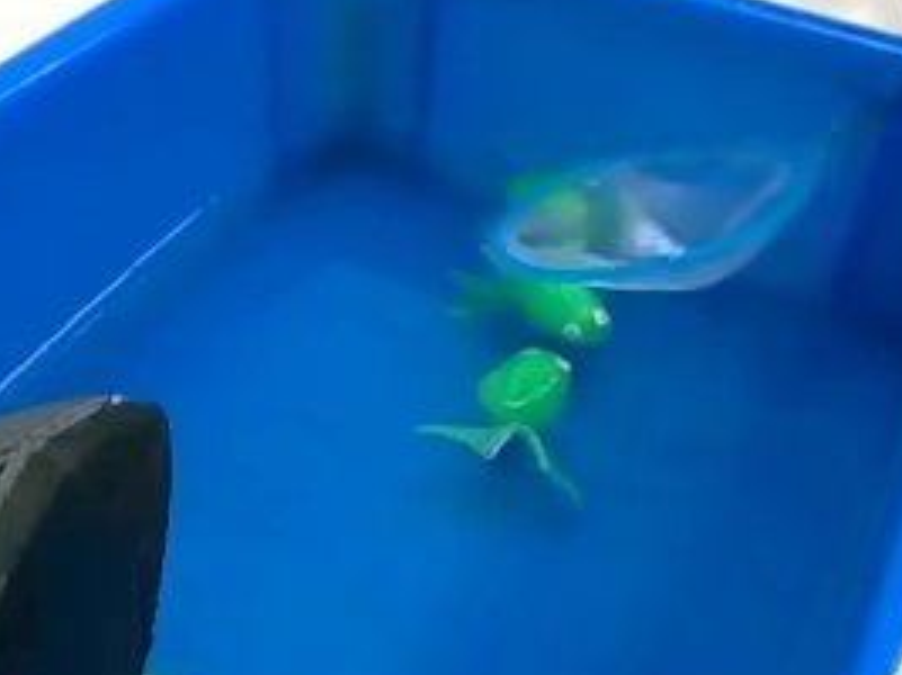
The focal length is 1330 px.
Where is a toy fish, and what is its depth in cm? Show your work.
Location: (569, 315)
Endpoints: (461, 303), (609, 319)
Apparent span = sqrt((609 - 461)^2 + (319 - 303)^2) = 149 px
Actual span: about 3.4 cm
Distance from the camera = focal length * actual span / apparent span = 1330 * 3.4 / 149 = 30.3 cm
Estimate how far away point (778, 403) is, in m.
0.286
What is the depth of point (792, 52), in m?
0.269
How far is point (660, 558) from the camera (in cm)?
25.2
